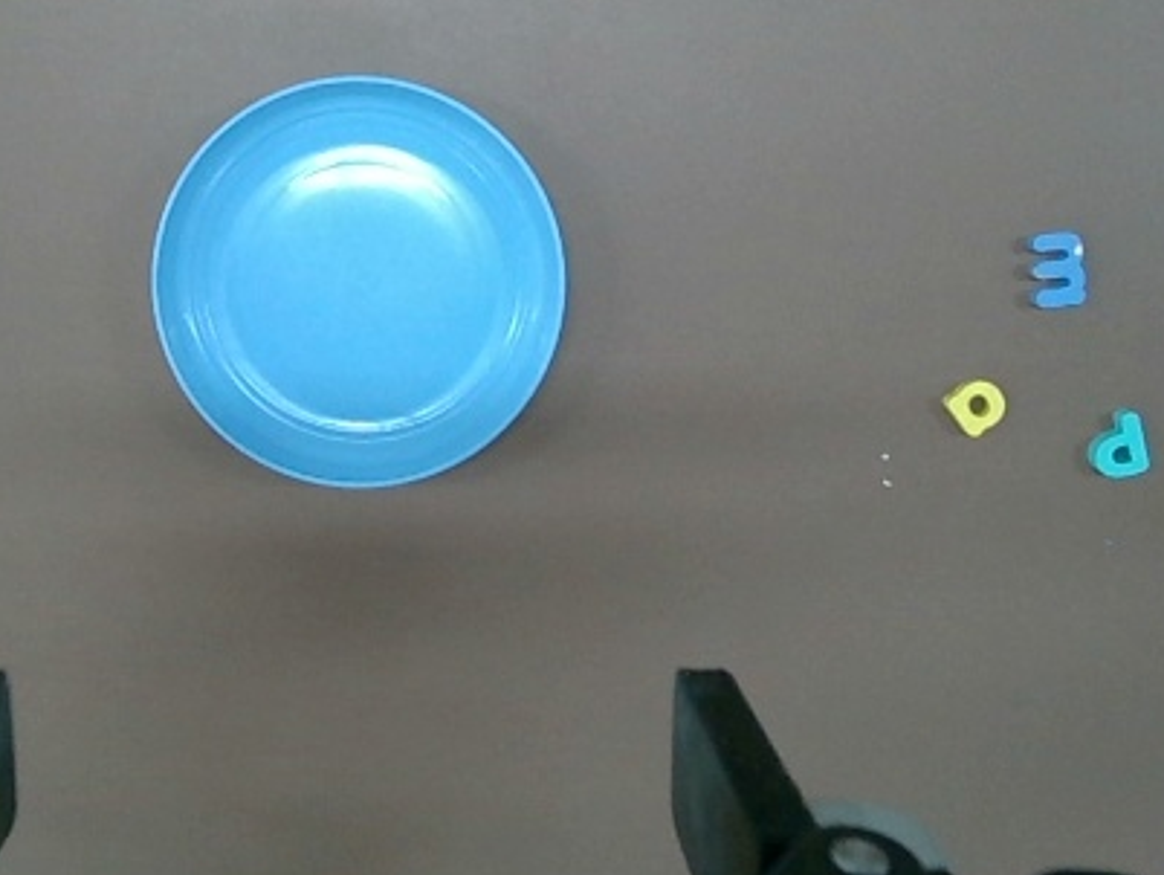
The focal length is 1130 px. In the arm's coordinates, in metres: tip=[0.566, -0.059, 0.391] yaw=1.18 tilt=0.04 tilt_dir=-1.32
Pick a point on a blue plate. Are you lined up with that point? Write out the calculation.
Blue plate: pixel (360, 285)
Going straight down, the gripper lands at: (425, 306)
Gap right in the image ≈ -0.031 m
Gap up in the image ≈ 0.011 m
Image right, in the arm's axes = (cos(yaw), sin(yaw)) = (cos(1.18), sin(1.18)) = (0.381, 0.925)
Image up, in the arm's axes = (-sin(yaw), cos(yaw)) = (-0.925, 0.381)
Move = gap right · image right + gap up · image up = -0.031 · (0.381, 0.925) + 0.011 · (-0.925, 0.381) = (-0.022, -0.024) m
New position = tip + move = (0.566, -0.059) + (-0.022, -0.024) = (0.544, -0.083) m
Length of the move = √((-0.022)² + (-0.024)²) = 0.033 m
Lined up (within 0.02 m)? 0.033 ≥ 0.02, so no
